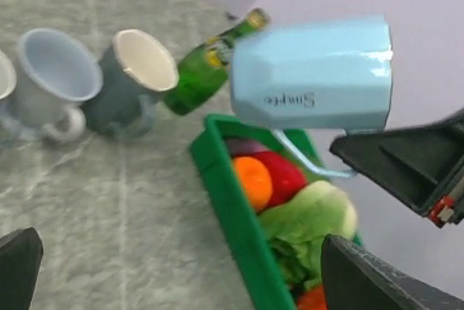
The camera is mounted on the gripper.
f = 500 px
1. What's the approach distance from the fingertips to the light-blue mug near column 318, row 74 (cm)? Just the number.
18.8
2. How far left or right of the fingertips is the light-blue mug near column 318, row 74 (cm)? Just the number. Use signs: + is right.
8.3
